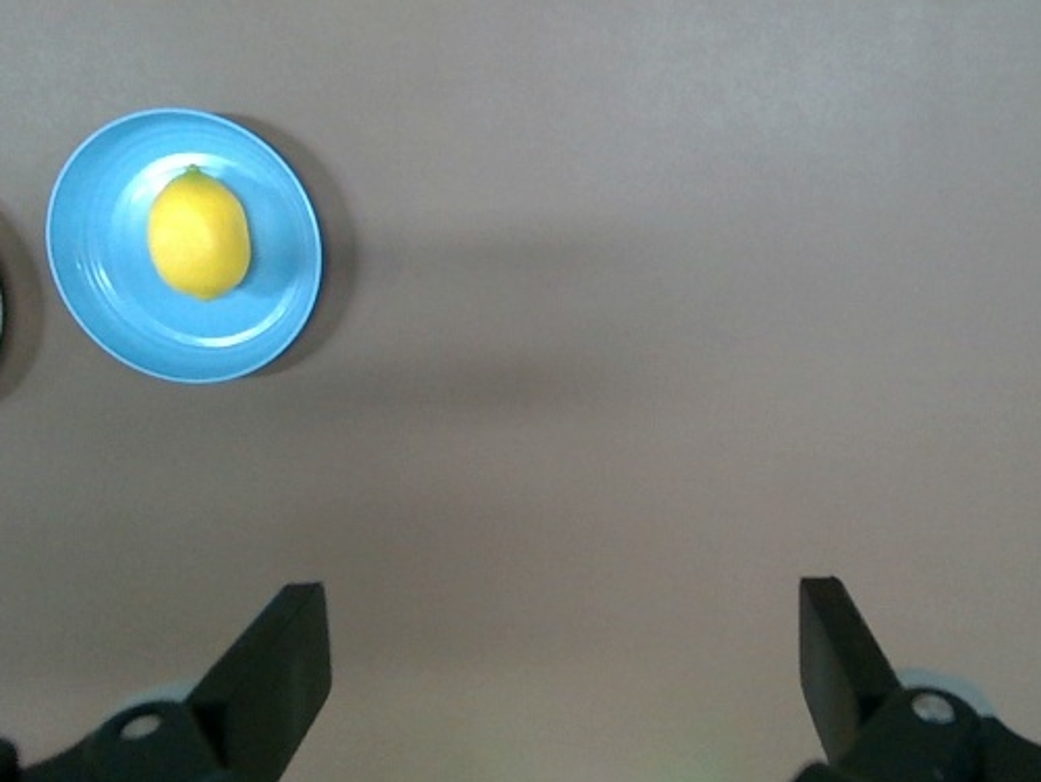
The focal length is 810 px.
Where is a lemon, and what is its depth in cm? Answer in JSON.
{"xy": [198, 231], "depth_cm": 53.0}
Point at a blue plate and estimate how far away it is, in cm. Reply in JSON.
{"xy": [264, 326], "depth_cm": 59.4}
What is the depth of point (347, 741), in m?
0.68
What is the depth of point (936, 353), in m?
0.60
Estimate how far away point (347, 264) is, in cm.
59.8
